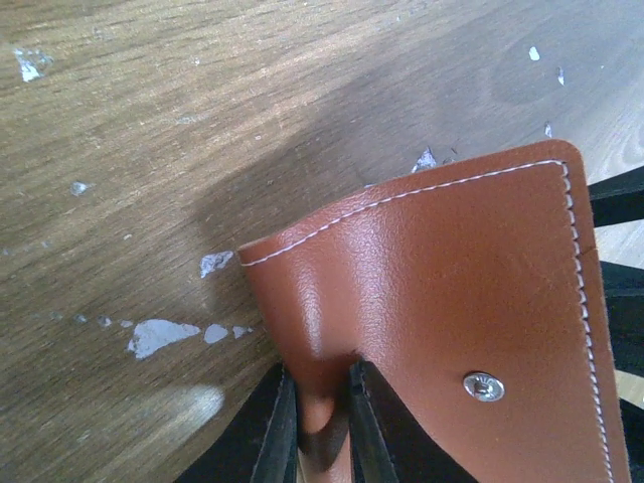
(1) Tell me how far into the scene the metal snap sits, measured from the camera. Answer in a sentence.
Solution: The camera is 9.0 centimetres from the metal snap.
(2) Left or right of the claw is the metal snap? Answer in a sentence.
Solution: I'd say right.
